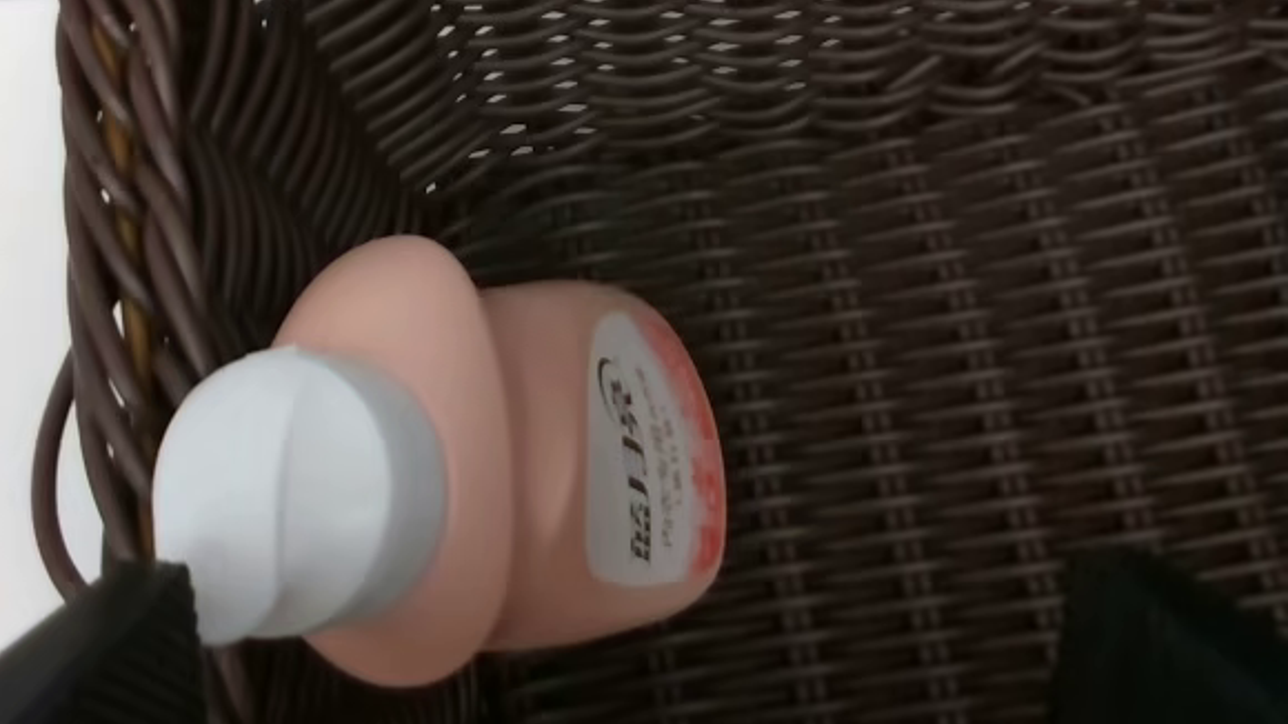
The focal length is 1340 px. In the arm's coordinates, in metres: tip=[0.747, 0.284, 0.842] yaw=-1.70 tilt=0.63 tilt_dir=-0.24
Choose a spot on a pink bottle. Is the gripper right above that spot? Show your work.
Pink bottle: at (534, 496)
Where the gripper would land: (582, 593)
Error right in the image ≈ -0.007 m
Error up in the image ≈ 0.012 m
Image right, in the arm's axes = (cos(yaw), sin(yaw)) = (cos(-1.70), sin(-1.70)) = (-0.129, -0.992)
Image up, in the arm's axes = (-sin(yaw), cos(yaw)) = (0.992, -0.129)
Move = error right × image right + error up × image up = -0.007 × (-0.129, -0.992) + 0.012 × (0.992, -0.129) = (0.013, 0.005) m
Target = tip + move = (0.747, 0.284) + (0.013, 0.005) = (0.760, 0.289) m
Distance to move = √(0.013² + 0.005²) = 0.014 m
Lined up (within 0.02 m)? 0.014 < 0.02, so yes
